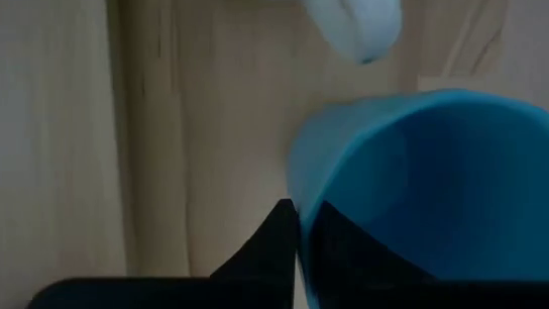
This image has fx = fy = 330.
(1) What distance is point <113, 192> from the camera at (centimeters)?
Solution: about 15.2 cm
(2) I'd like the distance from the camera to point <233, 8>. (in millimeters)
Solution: about 178 mm
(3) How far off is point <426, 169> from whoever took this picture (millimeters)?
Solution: about 161 mm
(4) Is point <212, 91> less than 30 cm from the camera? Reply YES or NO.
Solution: YES
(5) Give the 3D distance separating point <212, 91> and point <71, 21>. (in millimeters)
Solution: about 74 mm
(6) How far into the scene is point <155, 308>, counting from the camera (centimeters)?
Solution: about 3.4 cm
